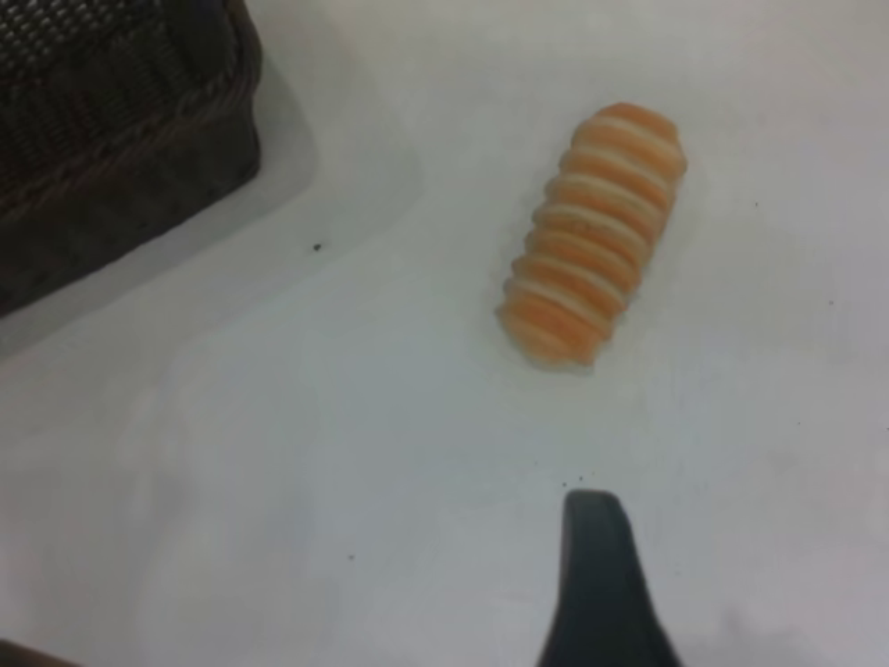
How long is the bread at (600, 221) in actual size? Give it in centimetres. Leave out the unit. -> 14.8
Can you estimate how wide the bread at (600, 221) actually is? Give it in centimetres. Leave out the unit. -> 6.2
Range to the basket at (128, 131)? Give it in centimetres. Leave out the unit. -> 40.0
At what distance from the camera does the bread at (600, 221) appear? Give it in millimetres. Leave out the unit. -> 424
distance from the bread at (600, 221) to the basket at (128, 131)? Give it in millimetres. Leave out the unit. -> 231
